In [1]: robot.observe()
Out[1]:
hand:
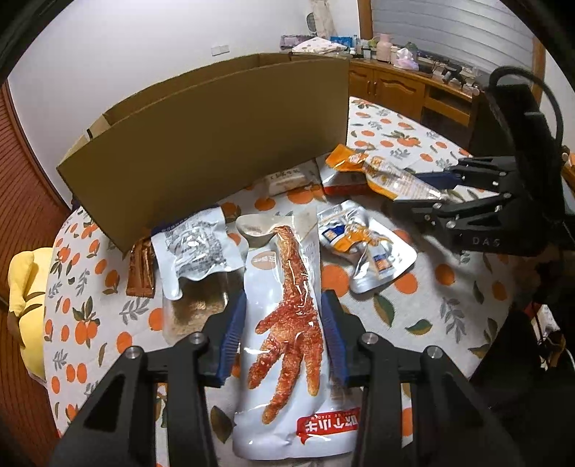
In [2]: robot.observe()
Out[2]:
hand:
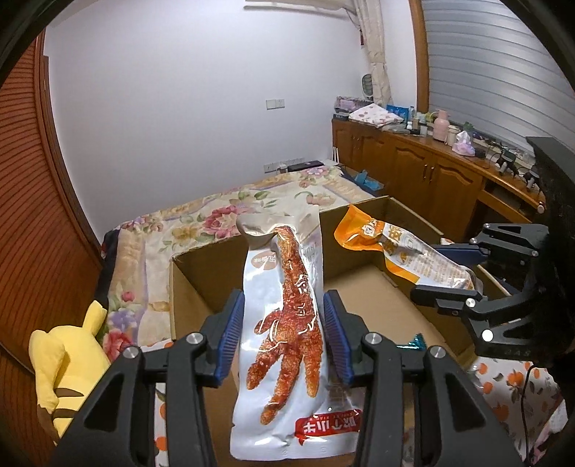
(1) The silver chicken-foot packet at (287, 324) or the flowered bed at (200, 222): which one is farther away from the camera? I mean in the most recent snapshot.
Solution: The flowered bed
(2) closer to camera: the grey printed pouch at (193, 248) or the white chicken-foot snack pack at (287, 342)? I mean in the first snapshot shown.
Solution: The white chicken-foot snack pack
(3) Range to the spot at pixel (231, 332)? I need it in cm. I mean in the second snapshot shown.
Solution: 8.8 centimeters
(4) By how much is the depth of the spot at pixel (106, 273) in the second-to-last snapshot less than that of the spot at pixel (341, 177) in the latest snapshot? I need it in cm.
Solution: 110.6 centimeters
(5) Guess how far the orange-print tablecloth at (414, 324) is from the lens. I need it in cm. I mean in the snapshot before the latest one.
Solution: 12.7 centimeters
